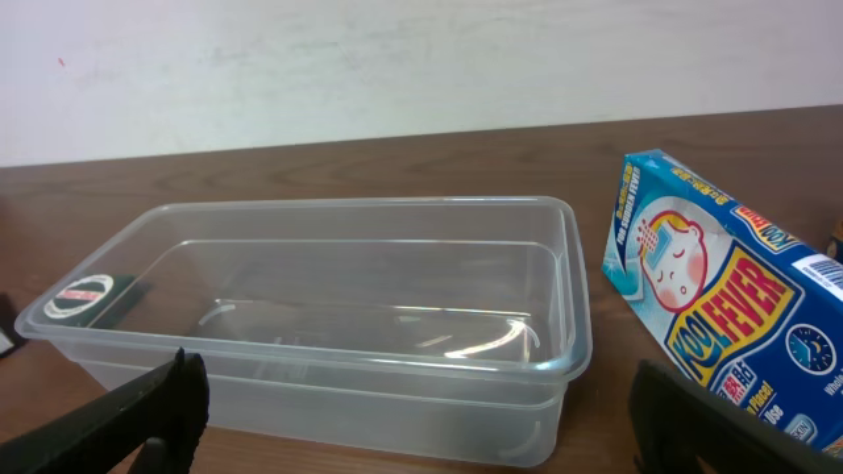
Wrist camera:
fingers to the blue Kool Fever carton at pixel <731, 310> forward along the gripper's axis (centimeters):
11.2
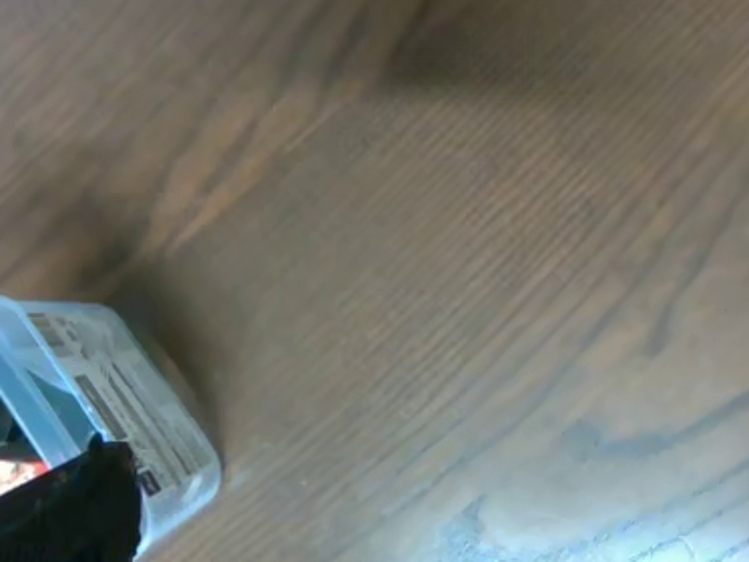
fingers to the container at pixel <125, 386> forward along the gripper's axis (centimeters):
15.1
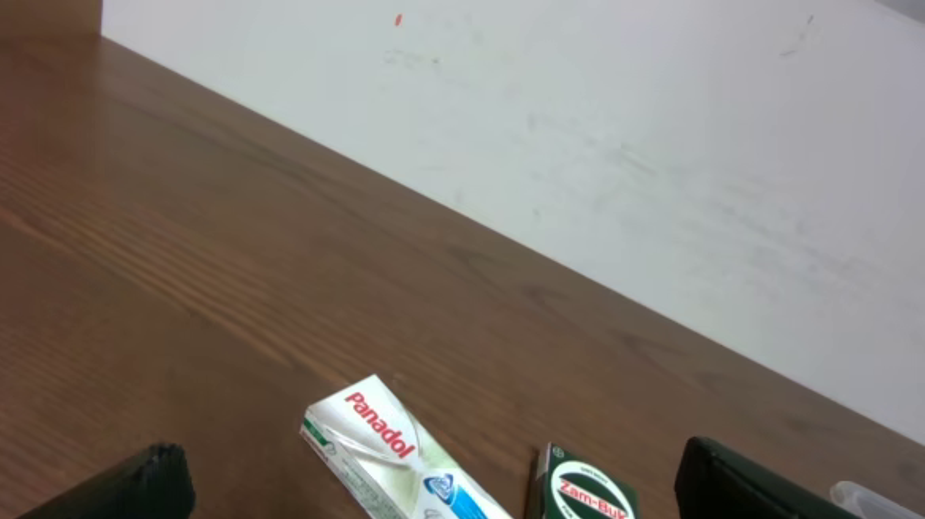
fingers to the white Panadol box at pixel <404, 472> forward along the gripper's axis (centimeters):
12.2
